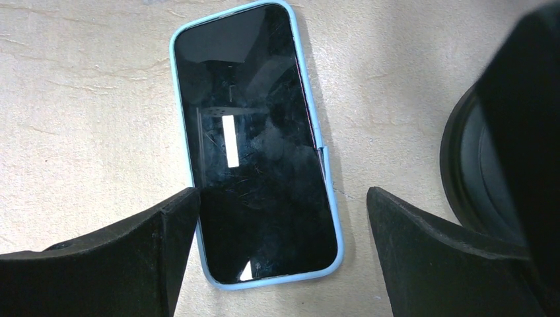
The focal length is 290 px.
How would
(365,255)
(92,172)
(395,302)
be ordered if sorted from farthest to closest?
(92,172), (365,255), (395,302)

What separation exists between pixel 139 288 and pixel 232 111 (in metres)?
0.103

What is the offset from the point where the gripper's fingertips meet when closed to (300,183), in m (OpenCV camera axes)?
(0.010, -0.004, 0.006)

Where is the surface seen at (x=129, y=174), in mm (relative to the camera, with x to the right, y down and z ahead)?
(-95, 7, 174)

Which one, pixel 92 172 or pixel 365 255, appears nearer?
pixel 365 255

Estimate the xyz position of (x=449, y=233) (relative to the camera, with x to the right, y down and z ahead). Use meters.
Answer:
(0.049, 0.021, 0.085)

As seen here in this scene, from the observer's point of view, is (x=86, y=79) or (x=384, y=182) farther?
(x=86, y=79)

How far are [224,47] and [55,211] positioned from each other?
0.479ft

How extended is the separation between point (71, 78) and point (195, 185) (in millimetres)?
114

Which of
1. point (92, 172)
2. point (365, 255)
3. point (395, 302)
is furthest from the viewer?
point (92, 172)

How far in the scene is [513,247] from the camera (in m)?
0.069

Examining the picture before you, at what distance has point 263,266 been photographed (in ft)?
0.504

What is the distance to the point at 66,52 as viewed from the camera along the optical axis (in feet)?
0.617

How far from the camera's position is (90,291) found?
0.220 feet

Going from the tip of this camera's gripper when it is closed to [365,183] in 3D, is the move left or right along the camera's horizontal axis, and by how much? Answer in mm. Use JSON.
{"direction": "right", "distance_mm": 45}

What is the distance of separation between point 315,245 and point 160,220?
80 millimetres

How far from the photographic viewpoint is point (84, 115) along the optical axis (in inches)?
7.14

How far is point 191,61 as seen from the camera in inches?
6.72

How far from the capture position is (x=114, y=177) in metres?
0.175

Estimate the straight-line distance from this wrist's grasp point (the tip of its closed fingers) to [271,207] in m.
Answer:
0.012

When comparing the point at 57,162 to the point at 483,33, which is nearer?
the point at 483,33

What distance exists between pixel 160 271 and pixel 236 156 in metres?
0.074

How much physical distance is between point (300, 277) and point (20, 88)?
0.219 m

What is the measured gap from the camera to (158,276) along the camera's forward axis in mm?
103

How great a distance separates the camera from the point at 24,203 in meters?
0.181

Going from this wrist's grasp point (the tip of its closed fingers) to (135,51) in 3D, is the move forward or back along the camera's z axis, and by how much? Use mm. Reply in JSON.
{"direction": "forward", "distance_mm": 32}

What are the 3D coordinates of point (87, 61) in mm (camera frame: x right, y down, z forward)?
(-129, -66, 185)
